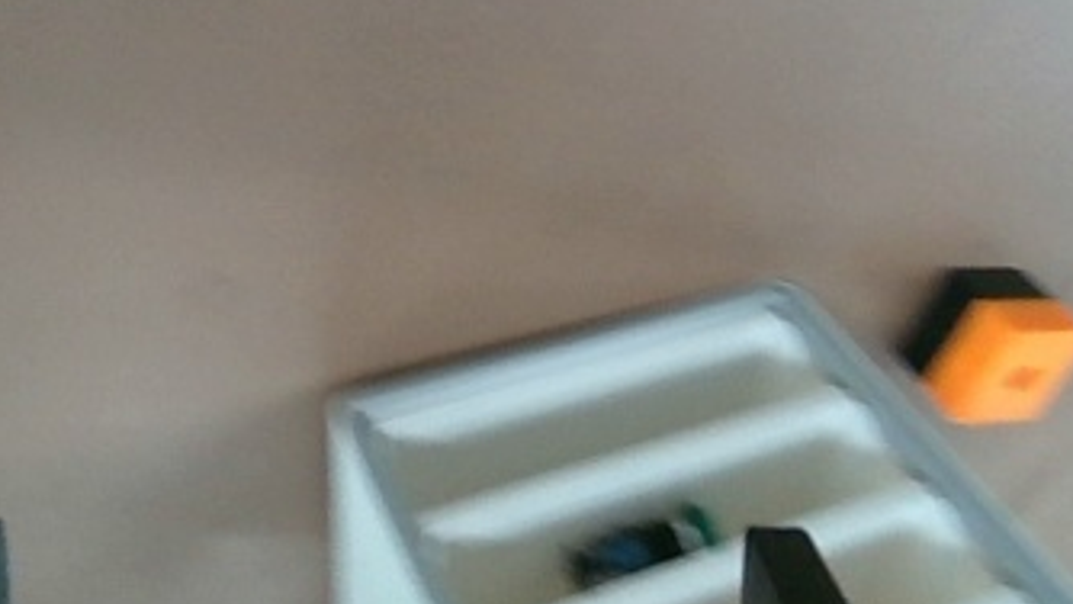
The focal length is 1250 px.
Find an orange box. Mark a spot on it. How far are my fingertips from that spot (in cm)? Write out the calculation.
Where the fingertips would meet: at (375, 593), depth ≈ 16.4 cm
Orange box: at (997, 348), depth ≈ 77.0 cm
Ahead = object depth − fingertip depth = 77.0 − 16.4 = 60.6 cm
Right of the fingertips ≈ 34.8 cm
Down from the fingertips ≈ 7.8 cm
Total distance = √(ahead² + right² + down²) = √(60.6² + 34.8² + 7.8²) = 70.3 cm
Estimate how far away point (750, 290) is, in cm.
73.2
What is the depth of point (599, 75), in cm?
59.7
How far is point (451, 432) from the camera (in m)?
0.66
